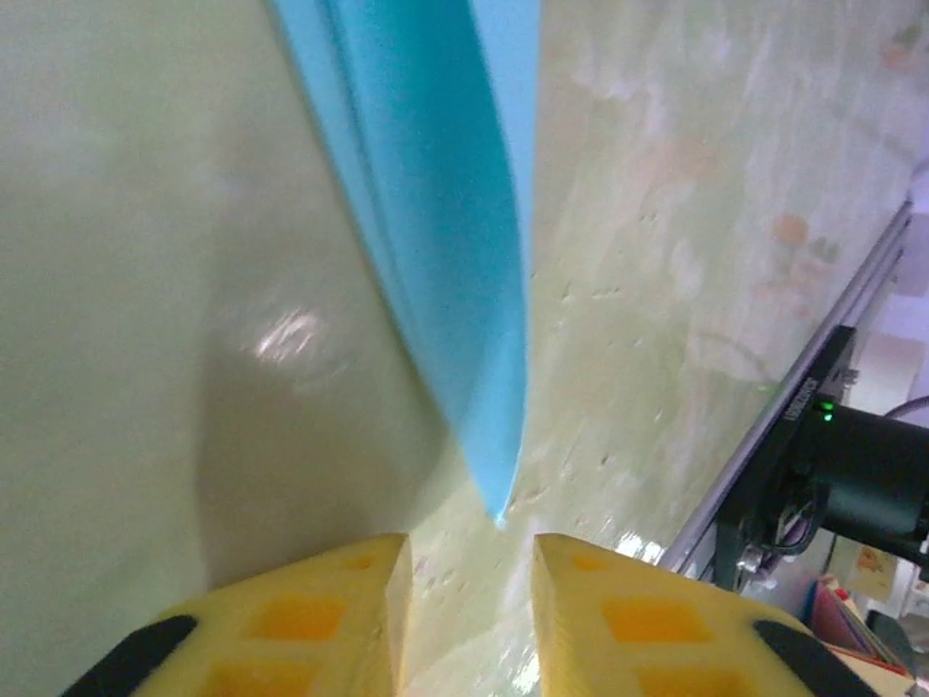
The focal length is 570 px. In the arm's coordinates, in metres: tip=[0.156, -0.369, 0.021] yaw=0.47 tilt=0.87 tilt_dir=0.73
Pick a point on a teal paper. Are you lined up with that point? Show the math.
Teal paper: pixel (421, 86)
Going straight down, the gripper lands at: (429, 503)
Offset right in the image ≈ -0.004 m
Offset up in the image ≈ 0.067 m
Image right, in the arm's axes = (cos(yaw), sin(yaw)) = (cos(0.47), sin(0.47)) = (0.892, 0.453)
Image up, in the arm's axes = (-sin(yaw), cos(yaw)) = (-0.453, 0.892)
Move = offset right × image right + offset up × image up = -0.004 × (0.892, 0.453) + 0.067 × (-0.453, 0.892) = (-0.034, 0.058) m
New position = tip + move = (0.156, -0.369) + (-0.034, 0.058) = (0.122, -0.311) m
Distance to move = √((-0.034)² + 0.058²) = 0.067 m
Lined up (within 0.02 m)? 0.067 ≥ 0.02, so no
